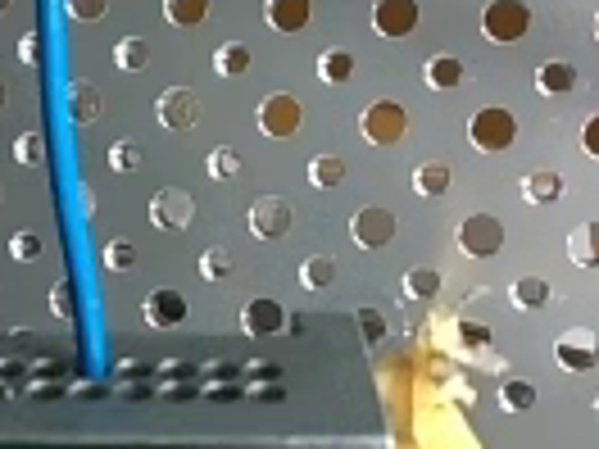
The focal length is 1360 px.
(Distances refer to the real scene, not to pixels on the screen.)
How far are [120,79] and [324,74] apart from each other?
1.57 inches

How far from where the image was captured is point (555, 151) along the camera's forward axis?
26.1 cm

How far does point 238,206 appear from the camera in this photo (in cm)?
26.8

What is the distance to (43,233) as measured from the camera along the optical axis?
0.893 feet

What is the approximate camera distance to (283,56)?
0.867ft

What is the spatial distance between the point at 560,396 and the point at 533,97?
0.186 ft

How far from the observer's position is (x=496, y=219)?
10.38 inches

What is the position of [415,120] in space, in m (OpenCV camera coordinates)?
(0.021, -0.020, 0.263)

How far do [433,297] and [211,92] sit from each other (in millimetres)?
58

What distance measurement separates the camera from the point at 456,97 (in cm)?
26.2

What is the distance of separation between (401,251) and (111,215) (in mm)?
58

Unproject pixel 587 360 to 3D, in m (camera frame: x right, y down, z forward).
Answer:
(0.054, 0.026, 0.266)

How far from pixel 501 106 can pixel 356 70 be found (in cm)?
2.8

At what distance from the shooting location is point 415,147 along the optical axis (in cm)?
26.3

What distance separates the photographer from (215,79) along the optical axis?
0.872 feet

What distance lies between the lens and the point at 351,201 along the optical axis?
26.5 cm

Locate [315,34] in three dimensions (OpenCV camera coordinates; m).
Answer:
(0.003, -0.036, 0.263)

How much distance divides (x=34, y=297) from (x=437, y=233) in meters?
0.08
